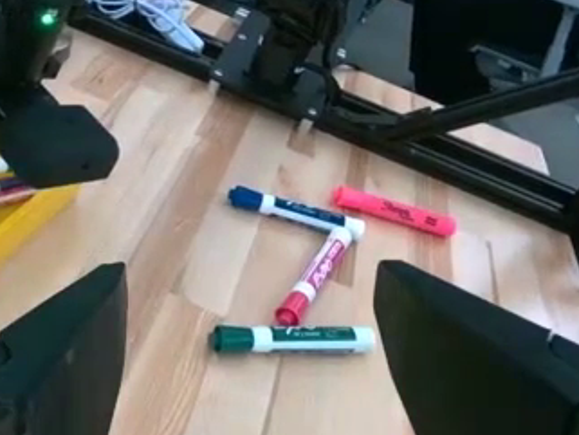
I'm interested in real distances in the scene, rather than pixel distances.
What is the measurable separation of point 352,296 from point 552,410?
411 mm

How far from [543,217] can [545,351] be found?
25.15 inches

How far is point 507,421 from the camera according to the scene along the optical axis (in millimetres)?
75

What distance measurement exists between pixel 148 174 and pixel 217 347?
17.6cm

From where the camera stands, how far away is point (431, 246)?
22.28 inches

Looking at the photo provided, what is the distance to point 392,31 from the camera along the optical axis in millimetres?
2936

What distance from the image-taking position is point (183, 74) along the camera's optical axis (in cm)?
62.6

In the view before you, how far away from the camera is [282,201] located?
50.4cm

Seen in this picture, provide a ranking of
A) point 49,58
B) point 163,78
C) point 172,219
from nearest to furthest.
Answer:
1. point 49,58
2. point 172,219
3. point 163,78

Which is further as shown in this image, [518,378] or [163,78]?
[163,78]

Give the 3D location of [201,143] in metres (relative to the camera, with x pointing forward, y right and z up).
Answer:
(0.548, -0.085, 0.071)

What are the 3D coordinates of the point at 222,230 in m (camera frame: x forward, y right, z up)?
(0.472, -0.055, -0.010)

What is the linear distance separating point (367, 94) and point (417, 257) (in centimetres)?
27.0

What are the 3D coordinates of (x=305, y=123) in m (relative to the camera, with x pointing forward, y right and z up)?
(0.624, 0.015, 0.100)

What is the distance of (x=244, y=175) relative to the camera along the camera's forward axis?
53.6 centimetres

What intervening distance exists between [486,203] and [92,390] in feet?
2.05

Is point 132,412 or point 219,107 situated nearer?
point 132,412

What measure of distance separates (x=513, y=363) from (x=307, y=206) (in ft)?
1.52

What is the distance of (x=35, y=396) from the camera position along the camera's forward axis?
60 mm

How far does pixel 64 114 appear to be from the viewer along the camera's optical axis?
30.1 cm

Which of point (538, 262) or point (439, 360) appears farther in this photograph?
point (538, 262)

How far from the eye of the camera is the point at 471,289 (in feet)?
1.77

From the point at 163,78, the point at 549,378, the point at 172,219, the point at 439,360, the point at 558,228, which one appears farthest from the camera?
the point at 558,228
